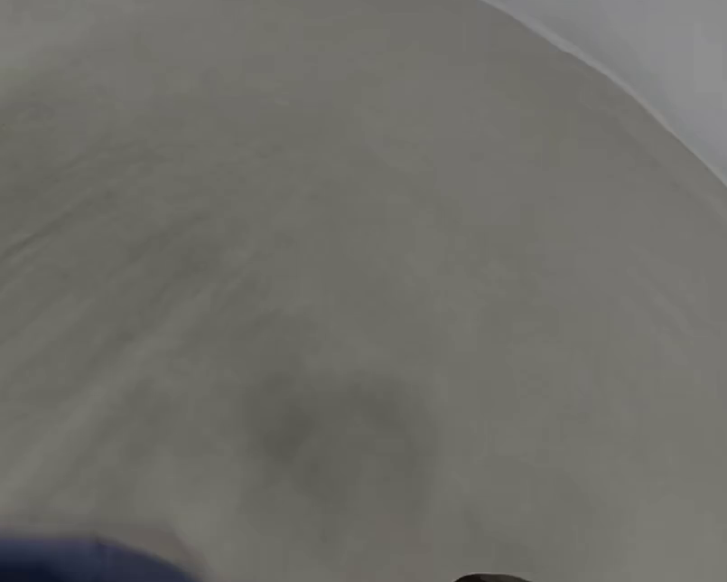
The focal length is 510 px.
Where along the depth axis is the spot at x=20, y=517, counting from the camera? Measure in m. ~0.097 m
Give me the depth of the spot at x=43, y=237. Measure in m. ~0.147 m
Next, the distance between the spot at x=104, y=542 and the spot at x=154, y=481. Measure in m. ~0.024 m
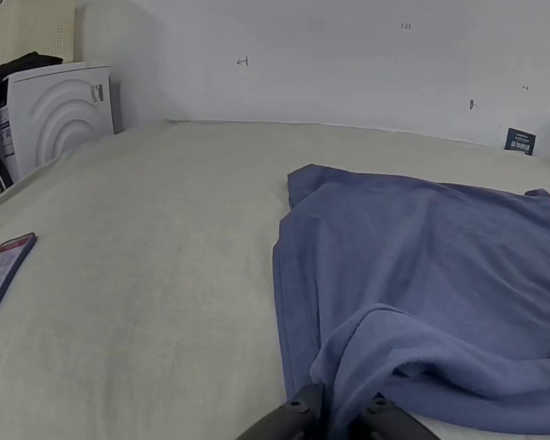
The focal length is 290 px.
Where along the depth axis is the spot at x=372, y=58, counting from the camera? Measure in m. ~1.021 m
Give me the depth of the spot at x=229, y=216. Measure in m. ~0.346 m
Next, the distance between the spot at x=543, y=115 and the spot at x=273, y=181. Measure in m. ~1.419 m
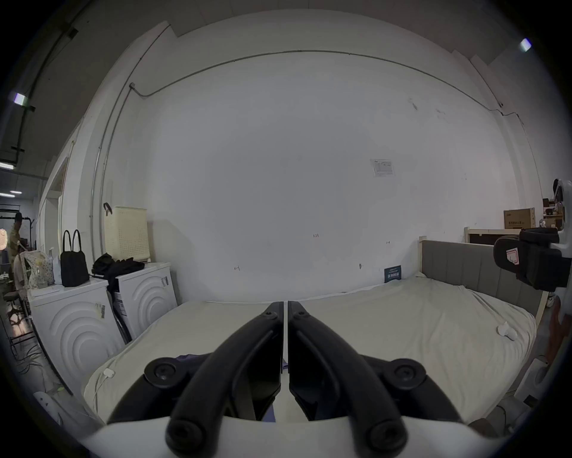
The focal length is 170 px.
Where along the depth axis is the spot at x=166, y=188, counting from the camera? Measure in m. ~1.360 m
Give me the depth of the spot at x=236, y=302. Measure in m. ~1.210 m
Next, the distance between the spot at x=143, y=240 and the spot at x=166, y=188. Measure in m. ~0.546 m
